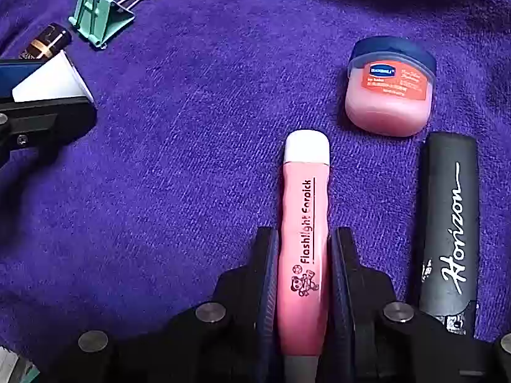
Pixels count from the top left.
Q1. If the pink tube were in the middle of the frame, which direction, left or right, would the camera turn to put the pink jar there instead?
A1. right

Q2. After a left-right flip of the image, is the pink jar to the right or left of the pink tube?
A2. left

Q3. If the photo were mistakenly rotated 180 degrees and then flipped left-to-right, which side of centre would the purple towel located at <118, 233> be on, left or right?
A3. left

Q4. Which way does the purple towel located at <118, 233> travel if it's shoved outward, away from the photo's middle, left or right?
A4. left

